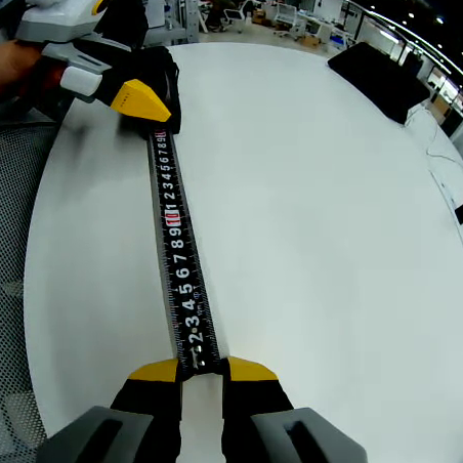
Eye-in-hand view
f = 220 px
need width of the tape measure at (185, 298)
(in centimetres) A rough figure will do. Around 2 centimetres.
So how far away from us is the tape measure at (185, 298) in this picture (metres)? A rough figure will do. Around 0.12 metres.
